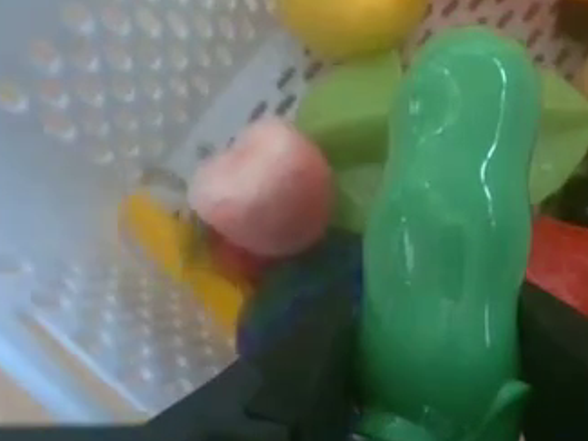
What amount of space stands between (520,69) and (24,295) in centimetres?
9.6

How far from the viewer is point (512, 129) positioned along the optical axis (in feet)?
0.30

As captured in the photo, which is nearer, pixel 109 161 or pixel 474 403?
pixel 474 403

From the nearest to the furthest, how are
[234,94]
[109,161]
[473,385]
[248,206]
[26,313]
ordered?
[473,385] → [26,313] → [248,206] → [109,161] → [234,94]

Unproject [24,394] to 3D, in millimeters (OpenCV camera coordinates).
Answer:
(-81, 53, 192)

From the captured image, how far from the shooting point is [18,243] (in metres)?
0.12

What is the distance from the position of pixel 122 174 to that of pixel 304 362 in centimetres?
11.7

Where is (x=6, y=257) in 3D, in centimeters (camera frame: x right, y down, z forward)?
(-5.3, 0.7, 11.8)

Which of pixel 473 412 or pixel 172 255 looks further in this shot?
pixel 172 255

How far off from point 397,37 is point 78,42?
77 mm

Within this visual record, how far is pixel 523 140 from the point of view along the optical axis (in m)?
0.09

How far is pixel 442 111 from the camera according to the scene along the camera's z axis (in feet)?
0.31

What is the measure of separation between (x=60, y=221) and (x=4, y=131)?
2.4cm

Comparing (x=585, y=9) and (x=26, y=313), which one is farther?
(x=585, y=9)

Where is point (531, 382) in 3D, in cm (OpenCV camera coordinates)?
(3.8, 2.6, 8.9)

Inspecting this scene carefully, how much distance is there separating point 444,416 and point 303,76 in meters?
0.12

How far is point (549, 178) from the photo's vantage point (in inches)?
5.51

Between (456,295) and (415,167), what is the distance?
0.072ft

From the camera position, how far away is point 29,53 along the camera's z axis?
12.7 centimetres

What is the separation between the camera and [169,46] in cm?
15.6

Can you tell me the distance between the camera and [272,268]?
154 mm

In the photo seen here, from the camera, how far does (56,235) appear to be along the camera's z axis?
13.9 cm

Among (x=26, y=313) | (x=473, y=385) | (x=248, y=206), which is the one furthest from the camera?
(x=248, y=206)
